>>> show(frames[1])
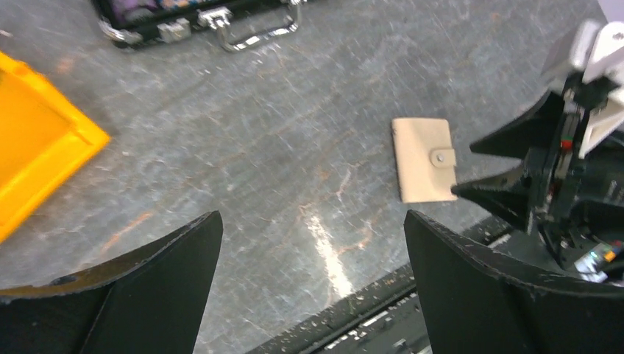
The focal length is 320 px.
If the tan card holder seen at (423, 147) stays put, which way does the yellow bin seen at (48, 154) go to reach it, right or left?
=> Right
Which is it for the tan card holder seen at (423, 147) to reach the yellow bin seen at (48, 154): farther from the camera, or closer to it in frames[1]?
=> Closer
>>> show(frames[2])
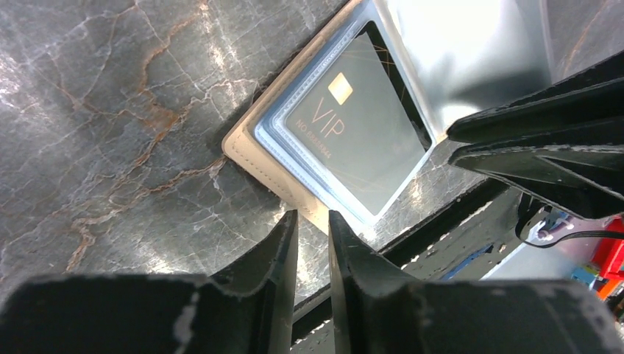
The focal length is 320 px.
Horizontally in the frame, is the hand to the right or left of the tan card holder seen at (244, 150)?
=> Right
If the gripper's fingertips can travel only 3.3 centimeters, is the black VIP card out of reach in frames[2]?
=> Yep
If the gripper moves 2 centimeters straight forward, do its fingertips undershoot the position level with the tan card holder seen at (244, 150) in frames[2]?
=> Nope
